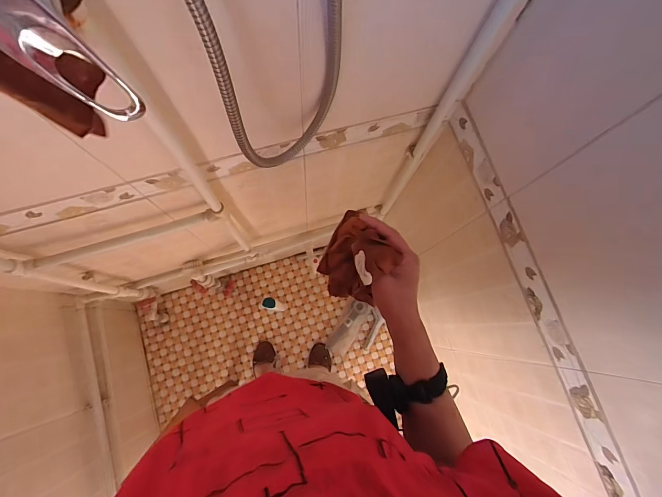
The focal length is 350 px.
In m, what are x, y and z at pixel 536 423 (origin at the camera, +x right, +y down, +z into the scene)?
(0.416, 0.355, 0.705)

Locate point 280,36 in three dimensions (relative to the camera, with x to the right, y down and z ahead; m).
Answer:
(-0.056, -0.237, 0.391)

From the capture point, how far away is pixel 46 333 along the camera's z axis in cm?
88.0

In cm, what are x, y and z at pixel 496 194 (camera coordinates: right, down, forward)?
(30.0, -9.7, 63.0)

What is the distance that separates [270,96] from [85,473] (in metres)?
1.06

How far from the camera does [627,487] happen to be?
53.0 cm

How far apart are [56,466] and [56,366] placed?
0.23 m

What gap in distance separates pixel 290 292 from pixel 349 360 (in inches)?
14.56

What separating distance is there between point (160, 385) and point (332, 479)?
1.37 metres

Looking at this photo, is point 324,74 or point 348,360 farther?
point 348,360

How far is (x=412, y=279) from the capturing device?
1.409ft

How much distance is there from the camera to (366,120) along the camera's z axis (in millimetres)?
616

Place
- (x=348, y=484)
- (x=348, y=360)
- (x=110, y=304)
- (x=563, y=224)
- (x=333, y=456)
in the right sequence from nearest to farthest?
(x=348, y=484) < (x=333, y=456) < (x=563, y=224) < (x=110, y=304) < (x=348, y=360)

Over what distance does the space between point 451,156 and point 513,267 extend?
0.844 feet

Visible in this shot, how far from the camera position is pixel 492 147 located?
1.990ft

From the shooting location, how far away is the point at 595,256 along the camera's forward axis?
471 millimetres

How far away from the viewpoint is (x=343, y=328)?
1438 millimetres

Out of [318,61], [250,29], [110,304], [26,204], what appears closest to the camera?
[250,29]

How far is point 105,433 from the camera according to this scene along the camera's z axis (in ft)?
3.30

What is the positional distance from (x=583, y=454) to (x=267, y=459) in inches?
24.06

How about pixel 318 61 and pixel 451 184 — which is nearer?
pixel 318 61

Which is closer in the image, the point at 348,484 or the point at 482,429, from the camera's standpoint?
the point at 348,484

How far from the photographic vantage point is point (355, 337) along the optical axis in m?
1.43
